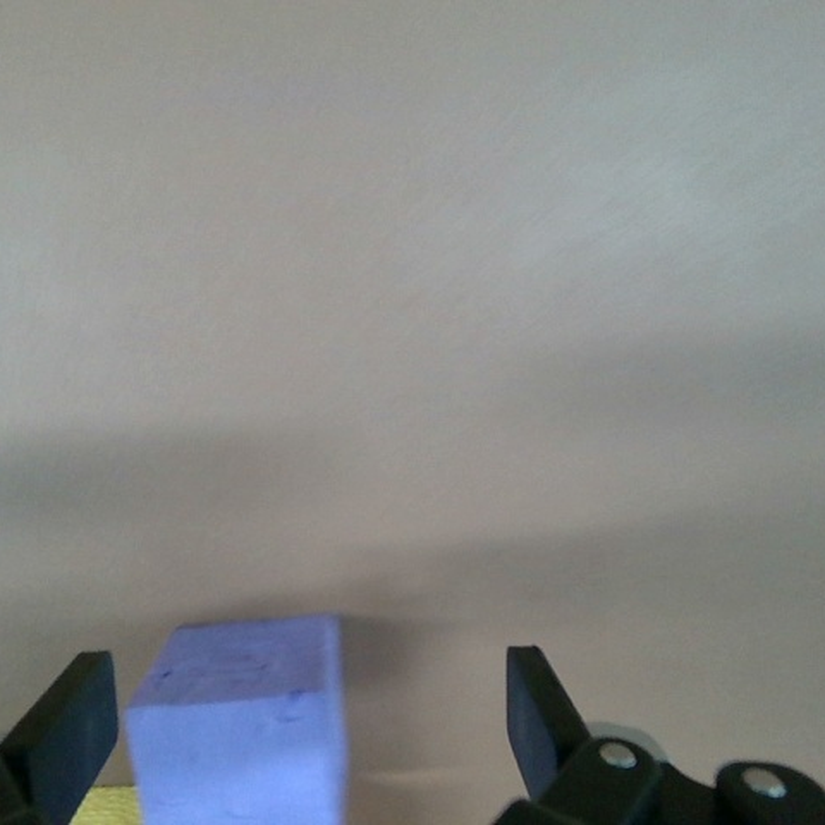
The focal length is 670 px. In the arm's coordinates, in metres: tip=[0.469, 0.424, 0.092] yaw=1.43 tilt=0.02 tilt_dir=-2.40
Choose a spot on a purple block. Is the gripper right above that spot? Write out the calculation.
Purple block: pixel (243, 719)
Spot straight below the gripper: (330, 545)
Gap right in the image: about -0.023 m
Gap up in the image: about -0.031 m
Image right, in the arm's axes = (cos(yaw), sin(yaw)) = (cos(1.43), sin(1.43)) = (0.140, 0.990)
Image up, in the arm's axes = (-sin(yaw), cos(yaw)) = (-0.990, 0.140)
Move = gap right * image right + gap up * image up = -0.023 * (0.140, 0.990) + (-0.031) * (-0.990, 0.140) = (0.027, -0.027) m
Goal = tip + move = (0.469, 0.424) + (0.027, -0.027) = (0.496, 0.397) m
Length of the move = sqrt(0.027^2 + (-0.027)^2) = 0.038 m
Lined up (within 0.02 m)? 0.038 >= 0.02, so no
